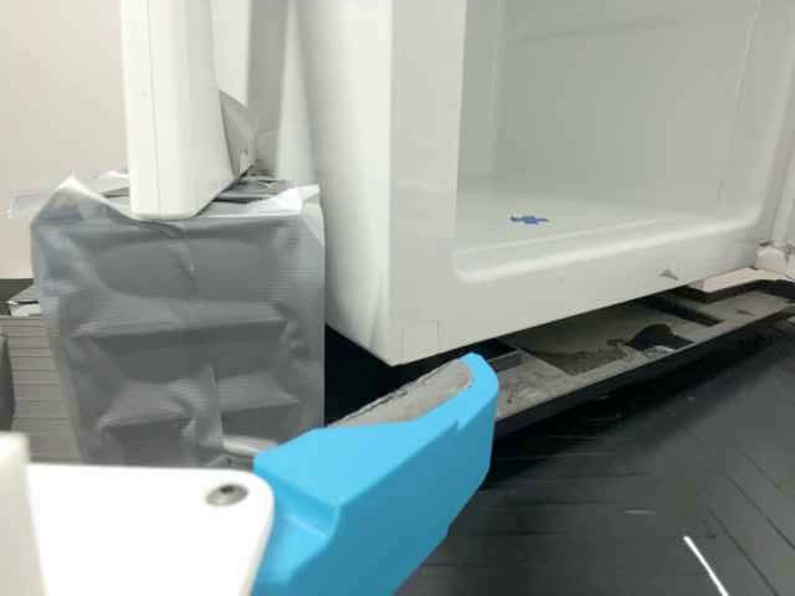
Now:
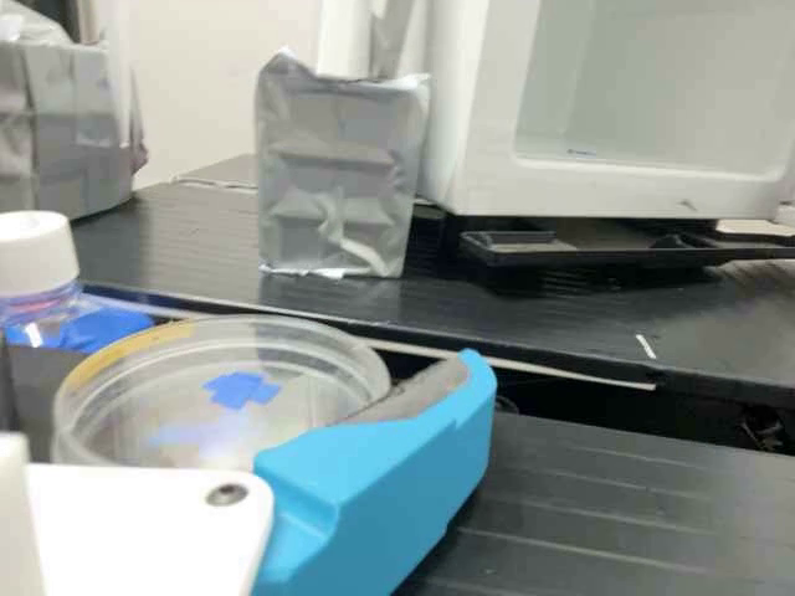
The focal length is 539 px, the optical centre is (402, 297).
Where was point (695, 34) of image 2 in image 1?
[625, 55]
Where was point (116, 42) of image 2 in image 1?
out of view
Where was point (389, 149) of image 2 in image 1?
[274, 302]
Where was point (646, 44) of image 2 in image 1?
[569, 69]
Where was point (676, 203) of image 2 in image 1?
[655, 276]
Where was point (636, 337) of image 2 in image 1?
[683, 540]
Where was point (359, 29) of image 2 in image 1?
[194, 133]
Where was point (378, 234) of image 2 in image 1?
[279, 419]
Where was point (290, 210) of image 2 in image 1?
[130, 416]
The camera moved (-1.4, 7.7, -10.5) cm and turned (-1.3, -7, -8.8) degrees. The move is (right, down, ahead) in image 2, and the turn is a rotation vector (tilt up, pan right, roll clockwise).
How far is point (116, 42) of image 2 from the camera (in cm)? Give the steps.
Same point in image 1: out of view, so can't triangulate
Estimated depth ≈ 30.4 cm
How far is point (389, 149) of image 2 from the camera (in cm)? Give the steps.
Same point in image 1: (274, 302)
Lens distortion: small
Corrected for the turn = (274, 302) rotated by (1.3, 7, 8.8) degrees = (343, 276)
Shift in y = 276 - 149 = 127 px
Pixels from centre = 276 - 297 = -21 px
Depth = (focal length · move down - pixels from centre · move ahead) / shift = (539 · 7.7 - (-21) · (-10.5)) / 127 = (4150.3 - 220.5) / 127 = 3929.8 / 127 = 30.9 cm
